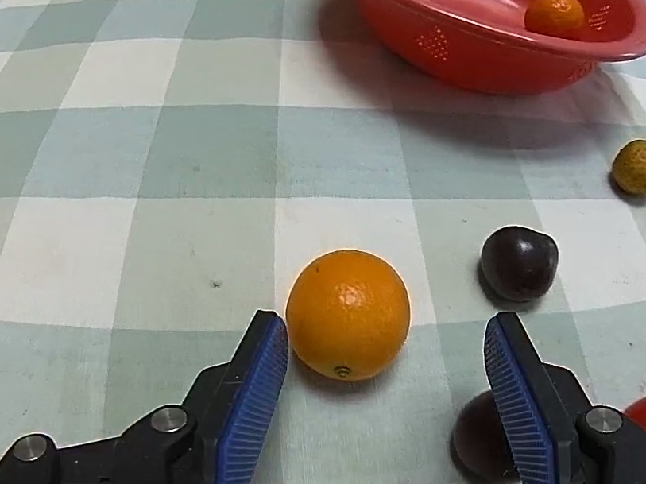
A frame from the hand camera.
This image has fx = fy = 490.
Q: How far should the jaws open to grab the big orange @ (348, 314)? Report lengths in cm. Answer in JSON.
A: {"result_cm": 3.4}
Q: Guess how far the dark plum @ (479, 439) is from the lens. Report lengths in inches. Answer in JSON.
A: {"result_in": 4.7}
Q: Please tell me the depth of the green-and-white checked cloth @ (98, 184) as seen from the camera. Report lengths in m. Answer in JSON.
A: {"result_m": 0.171}
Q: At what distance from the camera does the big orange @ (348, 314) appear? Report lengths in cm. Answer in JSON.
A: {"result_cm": 12.4}
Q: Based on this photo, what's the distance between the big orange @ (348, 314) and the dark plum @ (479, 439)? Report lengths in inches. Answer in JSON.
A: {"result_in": 2.0}
